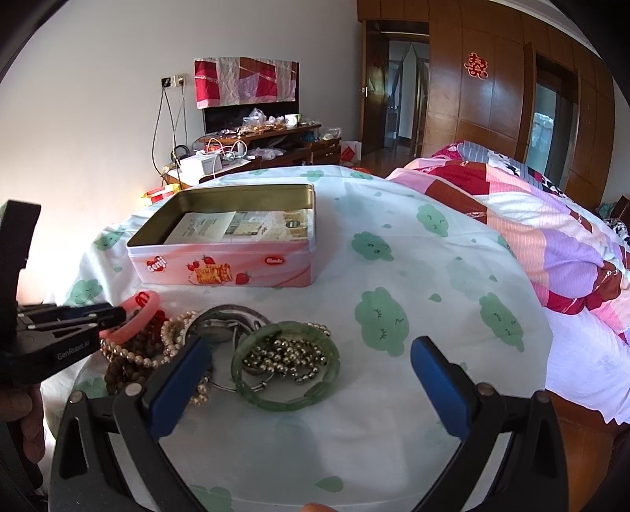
Which is at less depth: the spot at x=398, y=273 or the spot at x=238, y=203? Answer in JSON.
Answer: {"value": "spot at x=398, y=273"}
is the spot at x=477, y=112 behind the spot at x=382, y=362 depth-wise
Answer in JSON.
Answer: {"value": true}
What depth would a depth sensor at the camera report for the spot at x=315, y=416, in metres? Answer in JSON.
Answer: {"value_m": 0.127}
camera to the spot at x=408, y=227 distance pls
In metres, please. Answer in JSON.
Answer: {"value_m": 0.301}
What's the depth to the spot at x=348, y=447, in metres? Answer in JSON.
Answer: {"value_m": 0.109}
